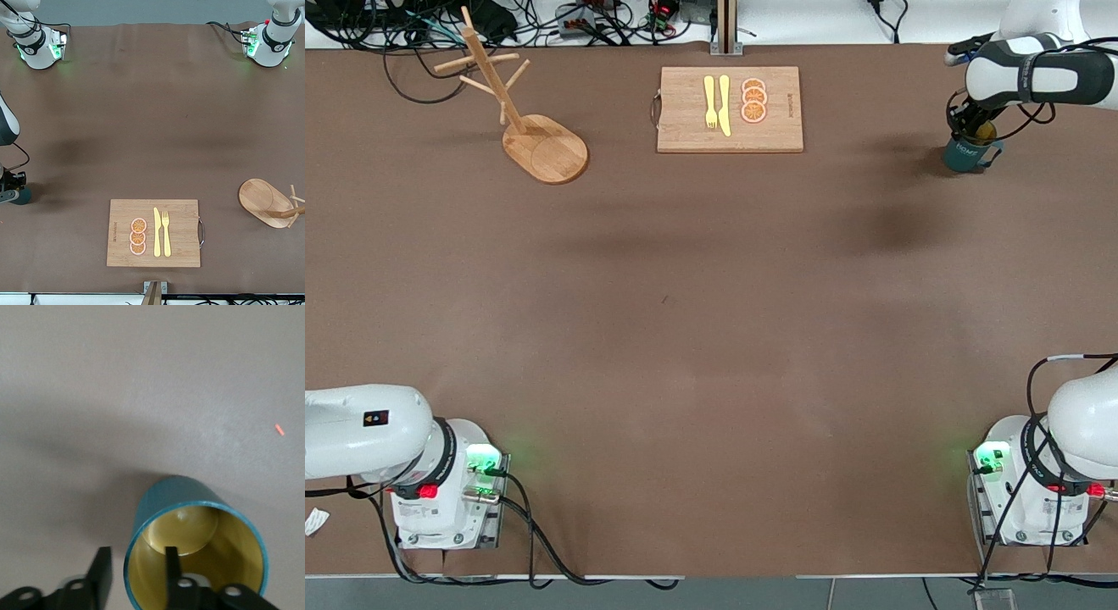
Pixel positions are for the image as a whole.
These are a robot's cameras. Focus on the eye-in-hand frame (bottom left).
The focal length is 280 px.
Question: quick check: the cup near <172, 500> left or right of the tool tip
Reply in plain English.
Answer: Right, I think.

Question: Going by the picture from the wrist, should the gripper shift up or shift down to point at the cup near <172, 500>? Reply in plain English.
Answer: Head up to aim at the cup near <172, 500>.

